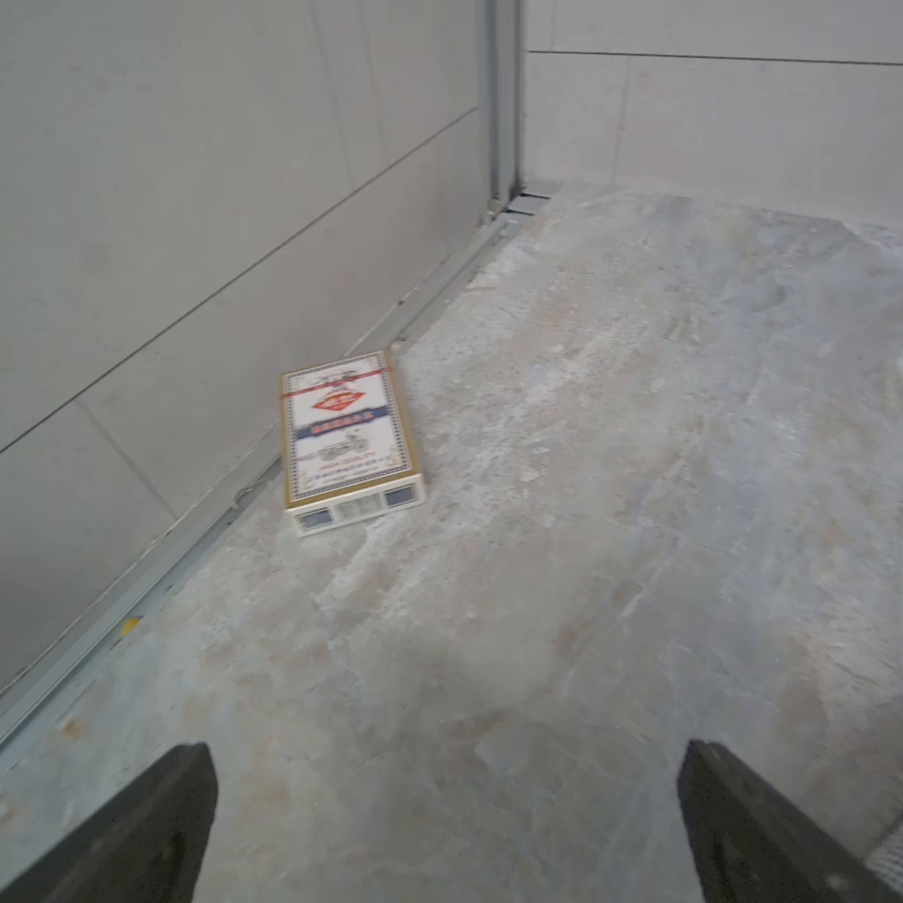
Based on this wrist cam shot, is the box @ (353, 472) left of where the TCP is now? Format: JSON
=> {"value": true}
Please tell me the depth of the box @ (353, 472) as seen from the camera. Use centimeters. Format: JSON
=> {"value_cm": 21.3}
